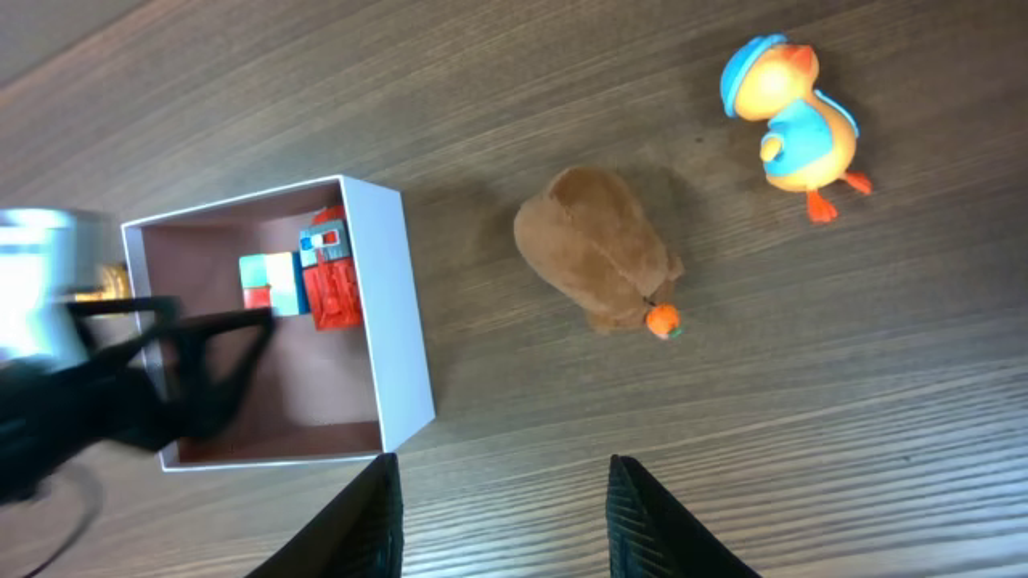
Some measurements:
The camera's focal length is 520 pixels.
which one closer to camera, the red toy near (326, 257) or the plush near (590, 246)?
plush
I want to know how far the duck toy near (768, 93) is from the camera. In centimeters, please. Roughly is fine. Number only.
32
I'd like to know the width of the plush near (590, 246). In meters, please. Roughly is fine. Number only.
0.10
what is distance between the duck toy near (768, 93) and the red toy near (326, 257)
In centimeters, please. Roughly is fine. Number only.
31
